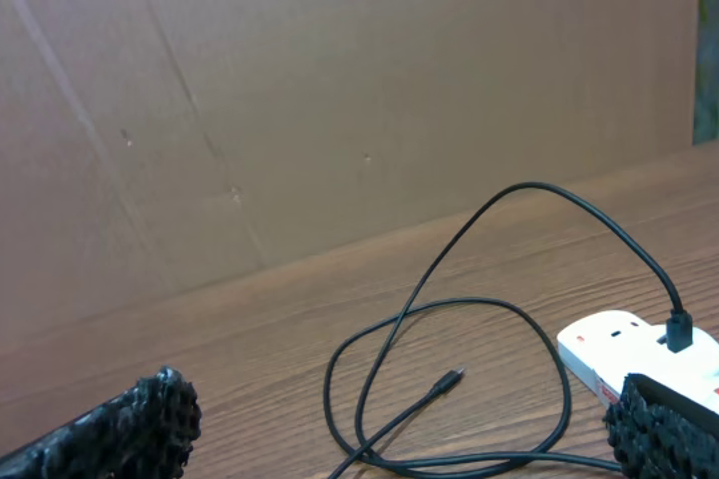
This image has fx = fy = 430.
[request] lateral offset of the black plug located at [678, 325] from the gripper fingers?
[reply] Probably 16.0 cm to the right.
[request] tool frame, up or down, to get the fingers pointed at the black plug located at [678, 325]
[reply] The gripper should go down.
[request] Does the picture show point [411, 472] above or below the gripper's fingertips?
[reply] Point [411, 472] appears below the gripper's fingertips in the picture.
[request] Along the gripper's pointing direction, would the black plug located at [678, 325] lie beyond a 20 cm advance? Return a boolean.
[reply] False
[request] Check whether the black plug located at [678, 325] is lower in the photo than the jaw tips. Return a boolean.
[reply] False.
